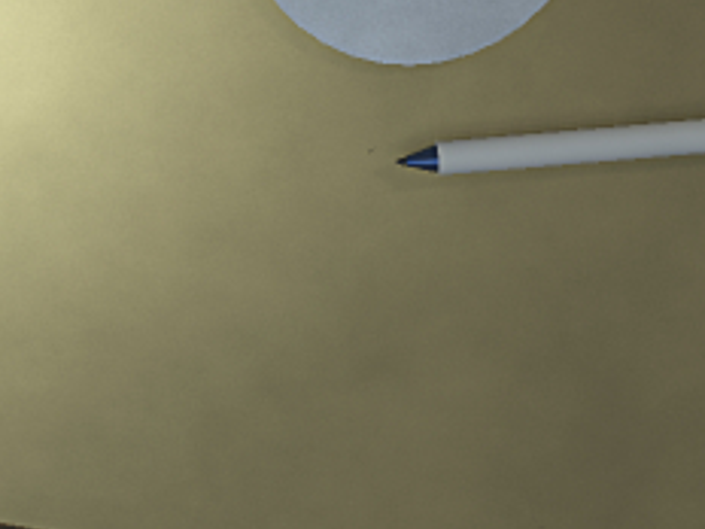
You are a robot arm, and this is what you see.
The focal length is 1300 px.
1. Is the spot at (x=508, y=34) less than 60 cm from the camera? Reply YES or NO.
YES
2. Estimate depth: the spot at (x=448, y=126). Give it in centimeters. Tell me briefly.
The depth of the spot at (x=448, y=126) is 39.0 cm.
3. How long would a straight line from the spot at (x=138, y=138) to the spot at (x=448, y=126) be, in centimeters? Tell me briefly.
Measured point to point, the spot at (x=138, y=138) and the spot at (x=448, y=126) are 9.2 cm apart.
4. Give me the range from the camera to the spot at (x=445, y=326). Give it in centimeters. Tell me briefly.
The distance between the lens and the spot at (x=445, y=326) is 41.4 cm.
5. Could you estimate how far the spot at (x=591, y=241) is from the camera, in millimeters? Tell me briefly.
The camera is separated from the spot at (x=591, y=241) by 408 mm.
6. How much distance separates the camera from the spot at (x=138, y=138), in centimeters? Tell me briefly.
The depth of the spot at (x=138, y=138) is 38.2 cm.
